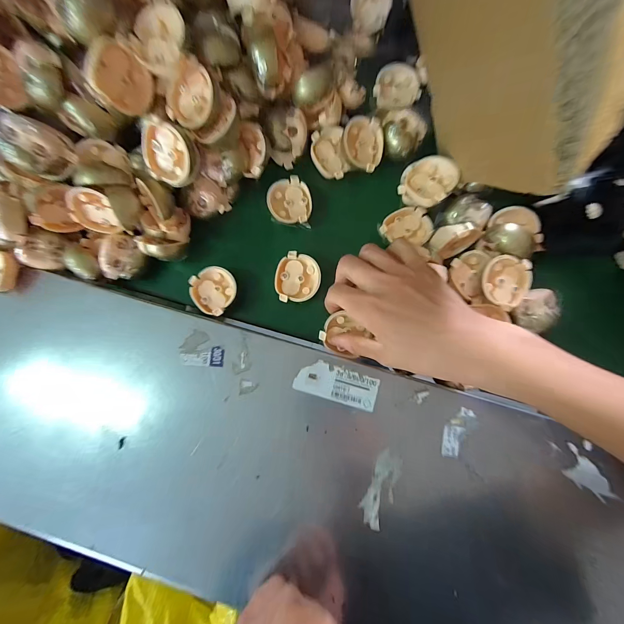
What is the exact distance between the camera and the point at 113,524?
0.481 meters

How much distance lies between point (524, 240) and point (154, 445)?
0.618 metres

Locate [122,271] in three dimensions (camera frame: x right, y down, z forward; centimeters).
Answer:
(-19.8, -4.2, 30.3)

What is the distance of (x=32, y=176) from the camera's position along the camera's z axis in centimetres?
27.8

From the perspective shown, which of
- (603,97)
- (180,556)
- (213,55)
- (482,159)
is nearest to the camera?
(603,97)

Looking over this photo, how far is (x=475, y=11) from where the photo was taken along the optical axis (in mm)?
232

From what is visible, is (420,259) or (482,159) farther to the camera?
(482,159)

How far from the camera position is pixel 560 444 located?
0.264 metres

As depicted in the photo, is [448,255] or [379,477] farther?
[448,255]

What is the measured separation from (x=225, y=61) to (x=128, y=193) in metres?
0.151

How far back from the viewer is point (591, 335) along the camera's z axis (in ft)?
1.174

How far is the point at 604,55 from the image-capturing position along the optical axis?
4.62 inches

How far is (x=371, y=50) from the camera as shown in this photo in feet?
1.112

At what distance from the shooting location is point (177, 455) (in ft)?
1.751

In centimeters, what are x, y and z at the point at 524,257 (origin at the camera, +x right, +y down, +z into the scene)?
(20.6, -5.2, 28.0)

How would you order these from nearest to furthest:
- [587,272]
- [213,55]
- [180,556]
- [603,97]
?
1. [603,97]
2. [213,55]
3. [587,272]
4. [180,556]

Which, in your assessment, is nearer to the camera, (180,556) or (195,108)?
(195,108)

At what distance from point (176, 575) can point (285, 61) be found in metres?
0.767

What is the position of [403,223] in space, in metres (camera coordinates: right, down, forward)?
(0.099, -0.096, 0.313)

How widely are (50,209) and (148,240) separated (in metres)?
0.088

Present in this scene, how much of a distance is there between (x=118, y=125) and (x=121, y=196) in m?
0.071

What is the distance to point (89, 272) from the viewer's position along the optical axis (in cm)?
30.7

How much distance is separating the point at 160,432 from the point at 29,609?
396 mm
